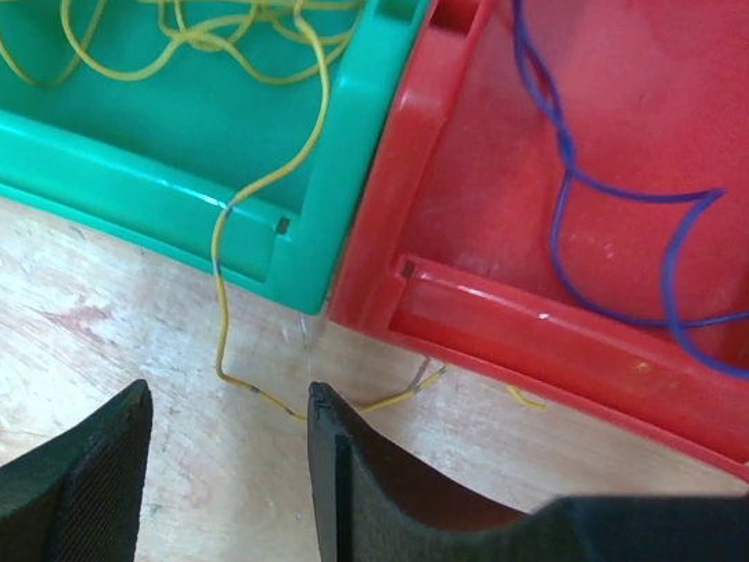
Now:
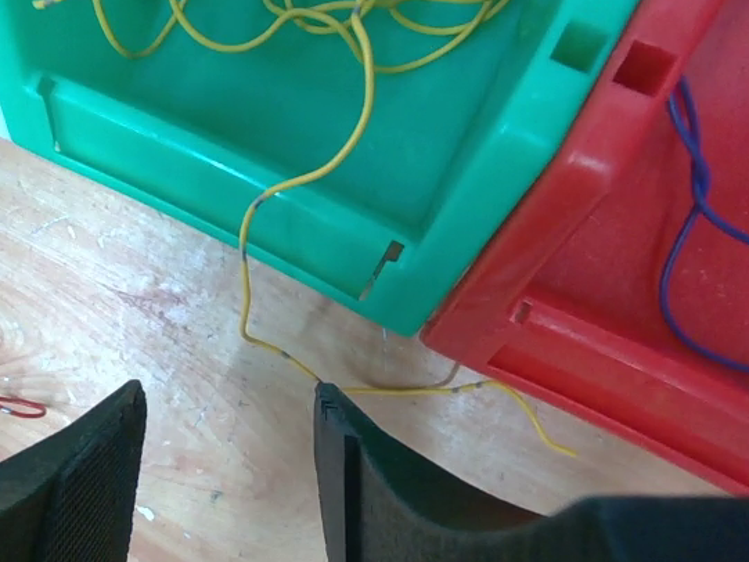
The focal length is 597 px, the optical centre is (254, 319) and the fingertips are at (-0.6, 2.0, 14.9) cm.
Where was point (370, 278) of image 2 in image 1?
[268, 257]
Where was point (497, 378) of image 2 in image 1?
[414, 348]
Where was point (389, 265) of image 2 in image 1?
[279, 238]
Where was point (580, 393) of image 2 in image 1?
[490, 352]
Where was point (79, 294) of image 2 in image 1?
[7, 319]
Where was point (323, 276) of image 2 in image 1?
[235, 267]
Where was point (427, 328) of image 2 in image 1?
[328, 304]
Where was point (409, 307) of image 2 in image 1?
[307, 283]
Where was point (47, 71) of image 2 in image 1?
out of view
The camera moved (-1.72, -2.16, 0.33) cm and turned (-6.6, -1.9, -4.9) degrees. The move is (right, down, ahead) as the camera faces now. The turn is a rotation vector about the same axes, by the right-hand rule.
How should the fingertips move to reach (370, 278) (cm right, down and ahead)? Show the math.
Same point in image 1: (268, 257)
Lens distortion: small
Corrected for the turn = (268, 257) rotated by (6.6, 1.9, 4.9) degrees = (297, 189)
Disparity in y = 189 - 278 = -89 px
Pixels from centre = 189 - 319 = -130 px
Depth = (focal length × move down - pixels from centre × move ahead) / disparity = (597 × (-2.16) - (-130) × 0.33) / (-89) = (-1289.52 - (-42.9)) / (-89) = -1246.62 / (-89) = 14.0 cm
Right of the camera = (x - centre x) × depth / focal length = (370 - 254) × 14.0 / 597 = 2.7 cm
Down from the camera = (y - centre y) × depth / focal length = (278 - 319) × 14.0 / 597 = -1.0 cm
From the fingertips = (right, down, depth) - fingertips = (2.7, -1.0, 14.0) - (-0.6, 2.0, 14.9) = (3.3, -3.0, -0.9) cm
Between the fingers? no
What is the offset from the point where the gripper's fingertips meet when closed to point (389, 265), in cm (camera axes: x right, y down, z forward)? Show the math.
Same point in image 1: (279, 238)
Lens distortion: small
Corrected for the turn = (279, 238) rotated by (6.6, 1.9, 4.9) degrees = (310, 170)
Disparity in y = 170 - 265 = -95 px
Pixels from centre = 170 - 319 = -149 px
Depth = (focal length × move down - pixels from centre × move ahead) / disparity = (597 × (-2.16) - (-149) × 0.33) / (-95) = (-1289.52 - (-49.17)) / (-95) = -1240.35 / (-95) = 13.1 cm
Right of the camera = (x - centre x) × depth / focal length = (389 - 254) × 13.1 / 597 = 3.0 cm
Down from the camera = (y - centre y) × depth / focal length = (265 - 319) × 13.1 / 597 = -1.2 cm
From the fingertips = (right, down, depth) - fingertips = (3.0, -1.2, 13.1) - (-0.6, 2.0, 14.9) = (3.6, -3.2, -1.8) cm
Between the fingers? no
